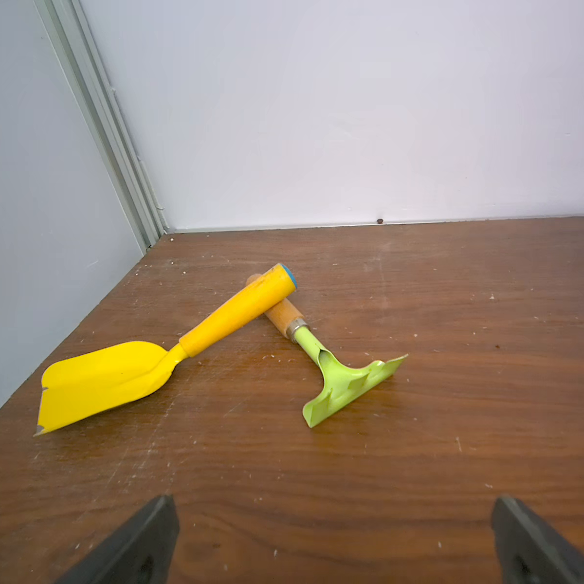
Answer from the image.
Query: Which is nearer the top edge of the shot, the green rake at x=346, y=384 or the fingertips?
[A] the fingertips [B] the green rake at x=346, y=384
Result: B
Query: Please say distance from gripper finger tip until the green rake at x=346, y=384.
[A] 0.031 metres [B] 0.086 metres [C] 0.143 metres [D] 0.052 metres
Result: C
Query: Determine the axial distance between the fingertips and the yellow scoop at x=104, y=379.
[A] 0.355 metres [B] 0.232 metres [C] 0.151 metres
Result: C
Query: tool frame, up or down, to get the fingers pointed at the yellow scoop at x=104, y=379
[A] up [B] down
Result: B
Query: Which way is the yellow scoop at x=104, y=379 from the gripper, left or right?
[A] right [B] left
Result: B
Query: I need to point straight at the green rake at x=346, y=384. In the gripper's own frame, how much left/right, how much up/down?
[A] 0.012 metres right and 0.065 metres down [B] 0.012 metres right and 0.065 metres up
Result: A
